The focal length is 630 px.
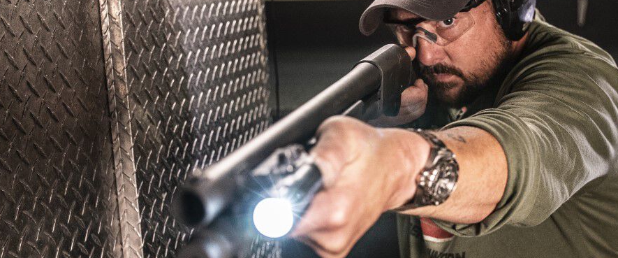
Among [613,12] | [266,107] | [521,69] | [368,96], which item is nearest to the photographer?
[368,96]

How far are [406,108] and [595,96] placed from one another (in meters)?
0.53

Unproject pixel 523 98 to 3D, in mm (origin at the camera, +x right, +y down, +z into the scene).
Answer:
(386, -54, 1117)

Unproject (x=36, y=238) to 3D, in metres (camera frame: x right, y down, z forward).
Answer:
(-0.47, 0.19, 1.10)

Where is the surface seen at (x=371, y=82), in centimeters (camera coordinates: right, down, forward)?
(11, -8, 110)

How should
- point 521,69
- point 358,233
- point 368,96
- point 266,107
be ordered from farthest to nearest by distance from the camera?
1. point 266,107
2. point 521,69
3. point 368,96
4. point 358,233

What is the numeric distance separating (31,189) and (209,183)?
2.07 feet

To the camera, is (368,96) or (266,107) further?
(266,107)

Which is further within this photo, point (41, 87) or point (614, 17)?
point (614, 17)

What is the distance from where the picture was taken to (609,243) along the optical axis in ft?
4.91

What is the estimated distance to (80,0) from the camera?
1.20m

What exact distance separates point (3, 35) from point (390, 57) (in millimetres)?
694

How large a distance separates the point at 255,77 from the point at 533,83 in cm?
86

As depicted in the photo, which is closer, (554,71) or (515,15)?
(554,71)

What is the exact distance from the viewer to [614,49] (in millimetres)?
3379

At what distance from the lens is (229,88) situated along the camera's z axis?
168cm

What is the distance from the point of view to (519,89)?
124 centimetres

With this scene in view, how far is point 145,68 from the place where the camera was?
1346 mm

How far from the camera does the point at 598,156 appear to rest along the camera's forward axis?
1.14m

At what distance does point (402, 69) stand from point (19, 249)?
786mm

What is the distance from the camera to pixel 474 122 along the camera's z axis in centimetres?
94

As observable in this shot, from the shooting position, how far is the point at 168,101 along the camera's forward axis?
142 cm

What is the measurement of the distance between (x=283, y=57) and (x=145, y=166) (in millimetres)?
2553
